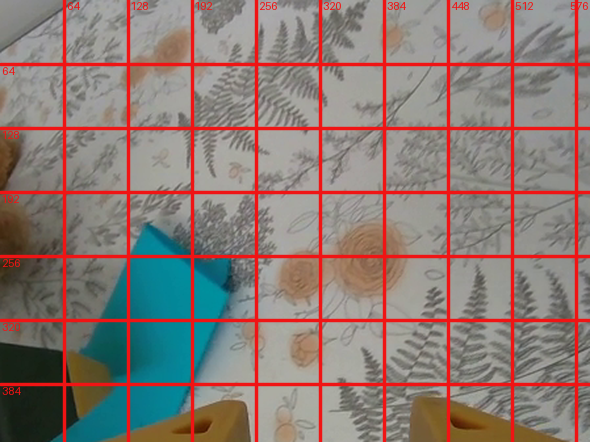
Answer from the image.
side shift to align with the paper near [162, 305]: left by 4 inches
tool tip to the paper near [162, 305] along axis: 8 inches
